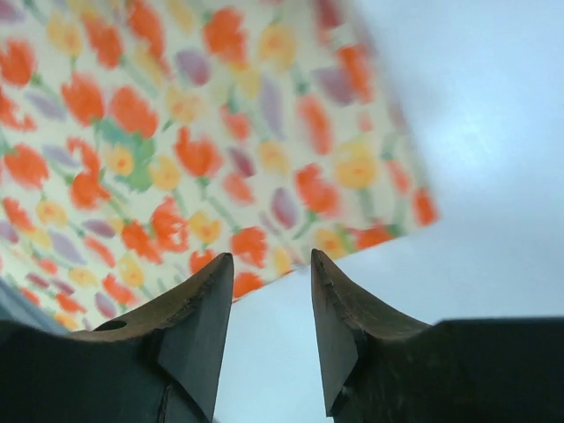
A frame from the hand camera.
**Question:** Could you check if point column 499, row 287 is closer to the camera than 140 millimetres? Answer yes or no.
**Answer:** no

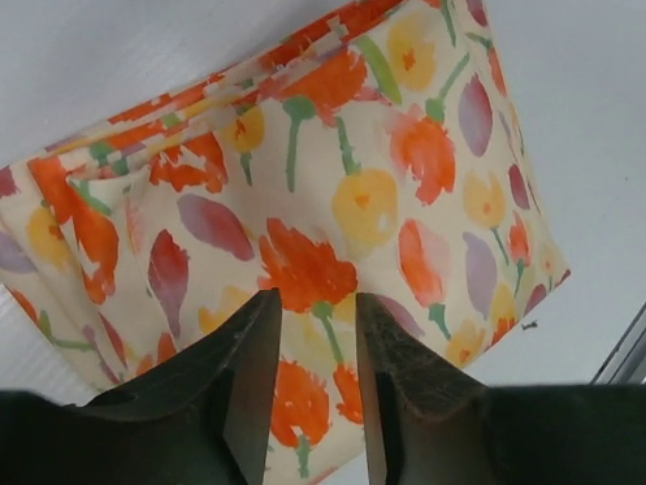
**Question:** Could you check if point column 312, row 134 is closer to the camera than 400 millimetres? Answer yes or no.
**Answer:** yes

